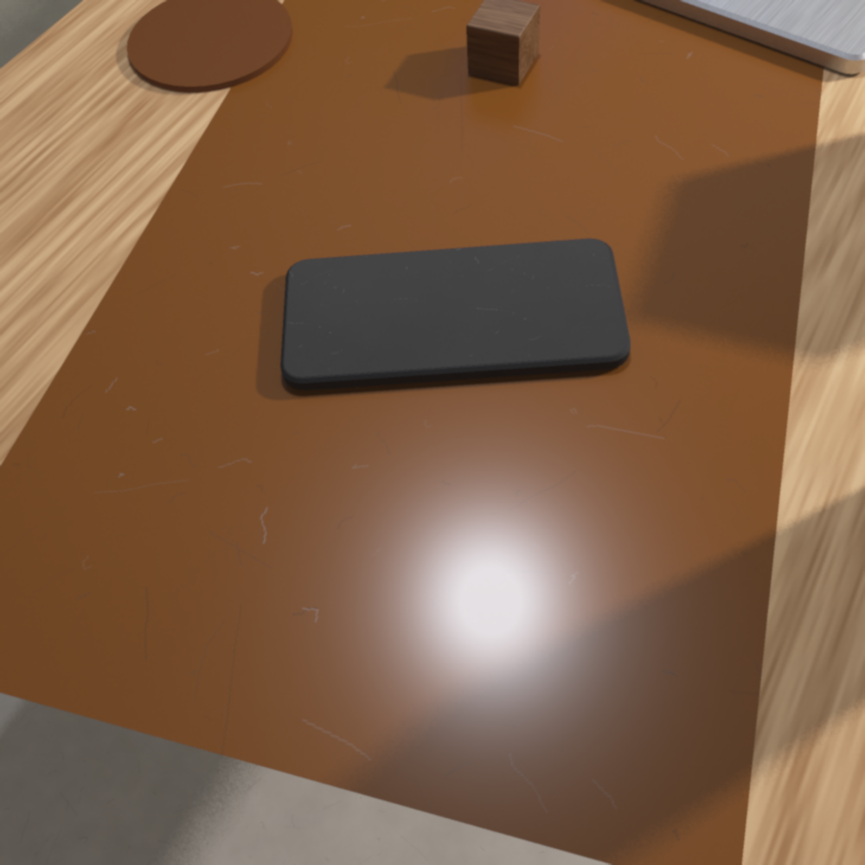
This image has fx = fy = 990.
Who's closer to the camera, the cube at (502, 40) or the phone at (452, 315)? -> The phone
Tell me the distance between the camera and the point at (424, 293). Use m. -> 0.438 m
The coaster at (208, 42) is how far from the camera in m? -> 0.561 m
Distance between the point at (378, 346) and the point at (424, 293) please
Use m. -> 0.035 m
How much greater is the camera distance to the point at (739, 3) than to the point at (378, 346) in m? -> 0.114 m
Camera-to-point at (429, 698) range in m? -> 0.343 m
